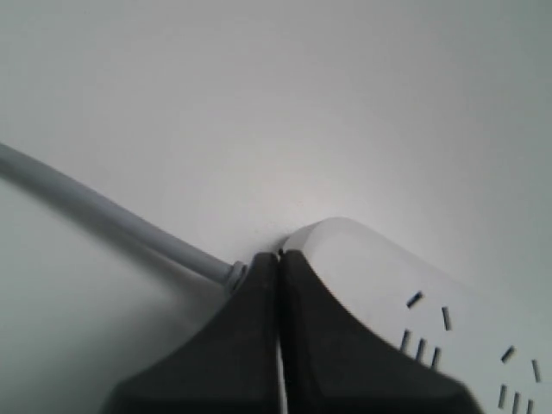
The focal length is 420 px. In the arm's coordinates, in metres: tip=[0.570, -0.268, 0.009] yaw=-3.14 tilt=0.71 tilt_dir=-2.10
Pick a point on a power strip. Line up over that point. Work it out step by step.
Power strip: at (478, 340)
Spot straight below the gripper: (235, 298)
Offset right in the picture ≈ 0.076 m
Offset up in the picture ≈ -0.013 m
Picture right, in the arm's axes = (cos(yaw), sin(yaw)) = (cos(-3.14), sin(-3.14)) = (-1.000, -0.002)
Picture up, in the arm's axes = (-sin(yaw), cos(yaw)) = (0.002, -1.000)
Move = offset right * picture right + offset up * picture up = 0.076 * (-1.000, -0.002) + (-0.013) * (0.002, -1.000) = (-0.076, 0.013) m
Target = tip + move = (0.570, -0.268) + (-0.076, 0.013) = (0.494, -0.255) m
Length of the move = sqrt((-0.076)^2 + 0.013^2) = 0.077 m
Lined up before moving (within 0.02 m)? 0.077 >= 0.02, so no
